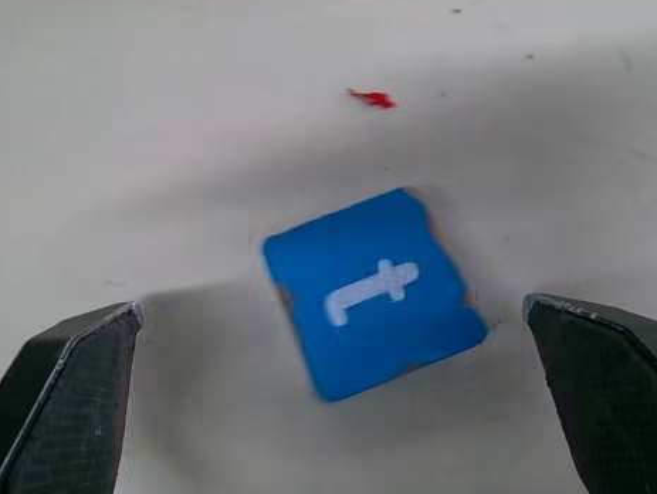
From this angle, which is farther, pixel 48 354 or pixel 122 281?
pixel 122 281

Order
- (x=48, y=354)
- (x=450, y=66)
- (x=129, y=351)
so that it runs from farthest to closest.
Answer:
(x=450, y=66)
(x=129, y=351)
(x=48, y=354)

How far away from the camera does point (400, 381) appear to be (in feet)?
0.330

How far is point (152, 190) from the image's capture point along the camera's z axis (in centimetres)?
11.2

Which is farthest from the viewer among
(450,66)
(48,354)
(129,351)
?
(450,66)

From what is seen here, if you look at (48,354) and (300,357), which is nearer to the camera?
(48,354)

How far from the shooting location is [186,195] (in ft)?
0.367

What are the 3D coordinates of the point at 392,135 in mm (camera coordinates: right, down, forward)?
(13, -23, 117)

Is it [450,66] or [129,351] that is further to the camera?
[450,66]

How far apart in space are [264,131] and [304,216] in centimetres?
2.1

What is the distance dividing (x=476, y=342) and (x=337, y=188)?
0.039 m

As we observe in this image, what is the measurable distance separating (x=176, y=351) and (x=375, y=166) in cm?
5.3

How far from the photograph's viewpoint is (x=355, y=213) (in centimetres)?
11.0

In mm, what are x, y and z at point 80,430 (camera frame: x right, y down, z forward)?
(-32, 24, 69)

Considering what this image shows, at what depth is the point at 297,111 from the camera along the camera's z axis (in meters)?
0.118

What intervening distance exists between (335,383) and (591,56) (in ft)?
0.289

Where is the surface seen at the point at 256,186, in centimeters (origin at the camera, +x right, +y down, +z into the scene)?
(-1.5, -1.2, 11.2)

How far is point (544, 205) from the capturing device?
0.112 m

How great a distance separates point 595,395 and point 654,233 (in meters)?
0.046

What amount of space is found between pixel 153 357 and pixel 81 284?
2.1 centimetres

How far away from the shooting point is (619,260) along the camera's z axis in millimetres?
110

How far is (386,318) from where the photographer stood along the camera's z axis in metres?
0.102

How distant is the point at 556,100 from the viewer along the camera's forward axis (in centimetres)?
12.1
